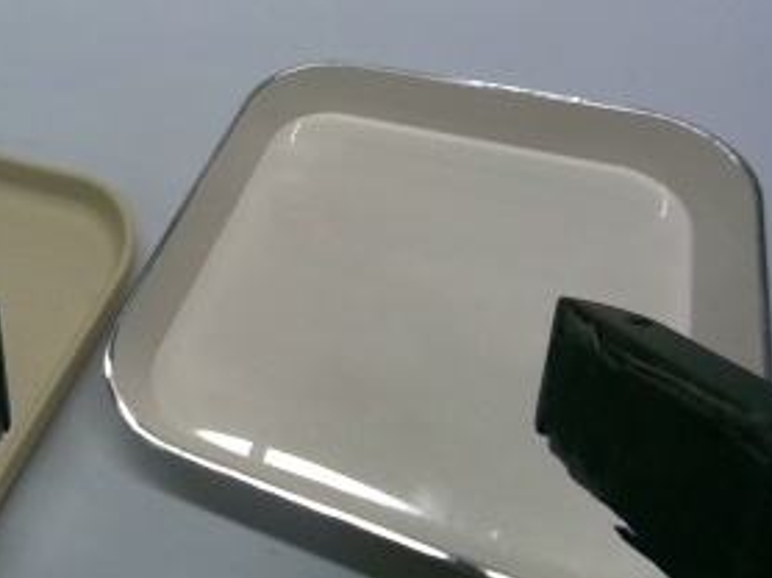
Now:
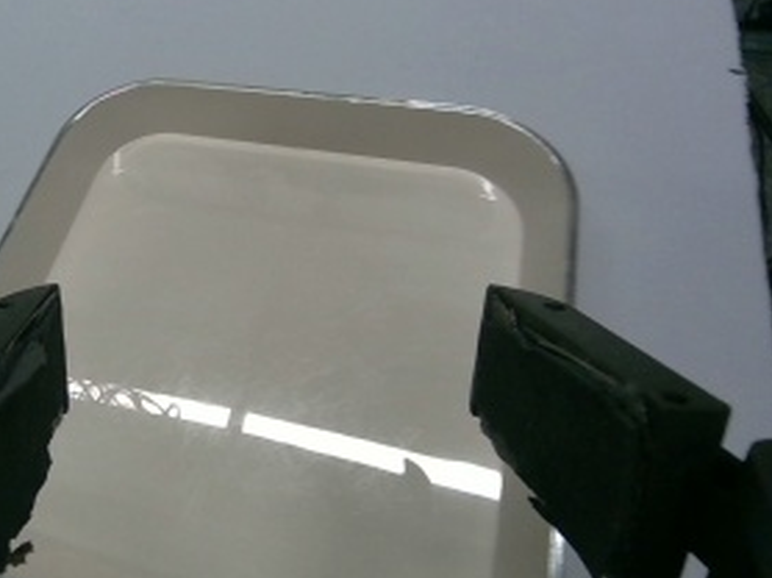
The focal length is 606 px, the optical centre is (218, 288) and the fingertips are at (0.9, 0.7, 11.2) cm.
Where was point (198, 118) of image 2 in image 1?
[369, 101]
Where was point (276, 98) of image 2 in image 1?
[452, 87]
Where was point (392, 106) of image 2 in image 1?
[569, 103]
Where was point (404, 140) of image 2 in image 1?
[573, 136]
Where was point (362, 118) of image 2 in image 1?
[535, 111]
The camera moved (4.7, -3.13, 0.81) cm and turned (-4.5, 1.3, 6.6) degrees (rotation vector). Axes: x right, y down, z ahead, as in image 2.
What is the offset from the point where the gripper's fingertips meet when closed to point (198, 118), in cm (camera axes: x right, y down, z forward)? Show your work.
Same point in image 1: (369, 101)
Lens distortion: small
Corrected for the turn = (369, 101) rotated by (4.5, -1.3, -6.6) degrees = (333, 33)
Parallax in x = 333 - 198 = 135 px
Pixels from centre = 333 - 218 = 115 px
Depth = (focal length * move right - pixels from centre * move ahead) / parallax = (606 * 4.7 - 115 * 0.81) / 135 = (2848.2 - 93.15) / 135 = 2755.05 / 135 = 20.4 cm
Right of the camera = (x - centre x) * depth / focal length = (198 - 218) * 20.4 / 606 = -0.7 cm
Down from the camera = (y - centre y) * depth / focal length = (118 - 288) * 20.4 / 606 = -5.7 cm
Offset = (right, down, depth) - fingertips = (-0.7, -5.7, 20.4) - (0.9, 0.7, 11.2) = (-1.6, -6.4, 9.2) cm
Is that point where the fingertips would close? no
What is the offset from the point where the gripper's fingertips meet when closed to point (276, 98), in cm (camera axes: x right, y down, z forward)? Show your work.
Same point in image 1: (452, 87)
Lens distortion: small
Corrected for the turn = (452, 87) rotated by (4.5, -1.3, -6.6) degrees = (416, 9)
Parallax in x = 416 - 276 = 140 px
Pixels from centre = 416 - 218 = 198 px
Depth = (focal length * move right - pixels from centre * move ahead) / parallax = (606 * 4.7 - 198 * 0.81) / 140 = (2848.2 - 160.38) / 140 = 2687.82 / 140 = 19.2 cm
Right of the camera = (x - centre x) * depth / focal length = (276 - 218) * 19.2 / 606 = 1.8 cm
Down from the camera = (y - centre y) * depth / focal length = (98 - 288) * 19.2 / 606 = -6.0 cm
Offset = (right, down, depth) - fingertips = (1.8, -6.0, 19.2) - (0.9, 0.7, 11.2) = (0.9, -6.7, 8.0) cm
Is that point where the fingertips would close? no
